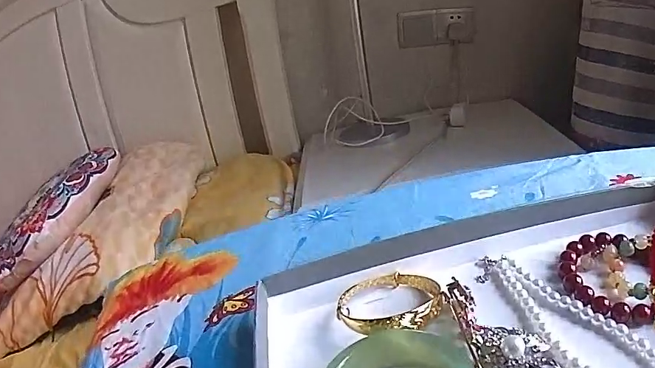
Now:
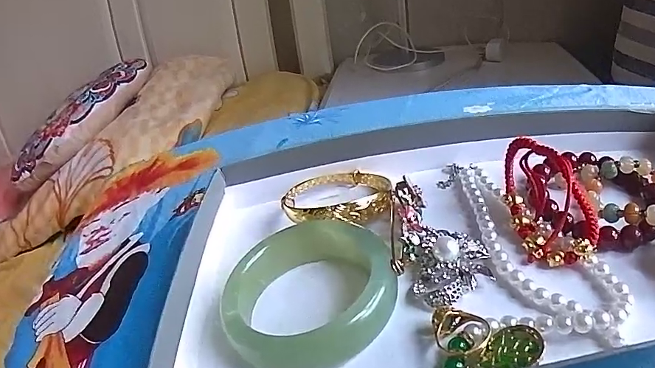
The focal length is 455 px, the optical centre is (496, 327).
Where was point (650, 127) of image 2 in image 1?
[649, 198]
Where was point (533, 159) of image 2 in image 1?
[559, 246]
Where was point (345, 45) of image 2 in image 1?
[310, 122]
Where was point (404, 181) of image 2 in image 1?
[455, 283]
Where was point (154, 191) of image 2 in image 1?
[174, 298]
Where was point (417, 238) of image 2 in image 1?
[480, 337]
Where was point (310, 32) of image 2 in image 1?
[276, 111]
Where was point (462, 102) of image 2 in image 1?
[468, 188]
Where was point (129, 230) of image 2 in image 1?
[159, 342]
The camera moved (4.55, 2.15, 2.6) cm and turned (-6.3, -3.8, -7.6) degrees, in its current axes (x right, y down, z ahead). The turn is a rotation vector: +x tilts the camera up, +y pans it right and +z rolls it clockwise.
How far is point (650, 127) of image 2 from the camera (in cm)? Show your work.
In image 1: (649, 198)
Lens distortion: too large to triangulate
Depth: about 27.3 cm
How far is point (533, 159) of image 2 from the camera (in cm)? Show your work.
In image 1: (559, 246)
Lens distortion: too large to triangulate
Depth: about 26.3 cm
